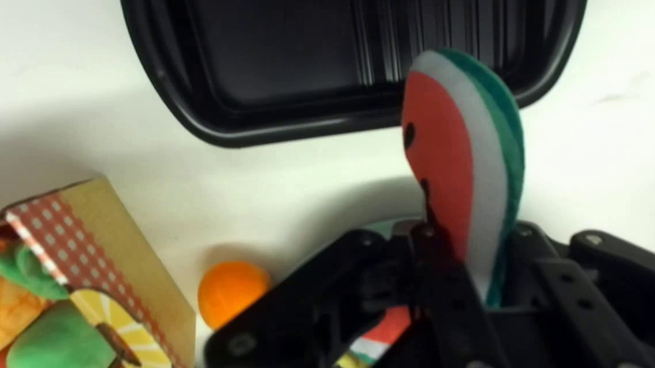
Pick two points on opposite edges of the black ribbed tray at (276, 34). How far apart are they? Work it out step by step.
Real span ≈ 24.9 cm
Edge pixels: (136, 51), (571, 51)
Apparent span = 571 - 136 = 435 px
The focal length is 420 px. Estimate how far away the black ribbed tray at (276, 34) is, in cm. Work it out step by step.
Distance from the camera = focal length · real span / apparent span = 420 · 24.9 / 435 = 24.0 cm
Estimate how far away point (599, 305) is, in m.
0.089
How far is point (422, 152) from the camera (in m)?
0.148
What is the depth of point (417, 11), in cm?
25.8
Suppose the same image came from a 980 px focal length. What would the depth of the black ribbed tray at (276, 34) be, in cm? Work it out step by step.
Distance from the camera = focal length · real span / apparent span = 980 · 24.9 / 435 = 56.1 cm
